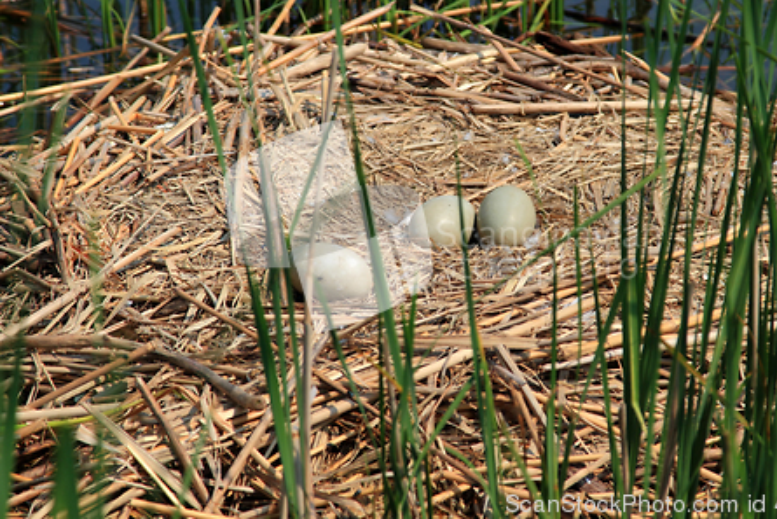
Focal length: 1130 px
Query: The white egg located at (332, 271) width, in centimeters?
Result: It's about 7.0cm across.
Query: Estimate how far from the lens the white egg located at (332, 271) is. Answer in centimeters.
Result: Looks like 143.9cm.
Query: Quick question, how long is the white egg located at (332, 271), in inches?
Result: I'd guess 4.1in.
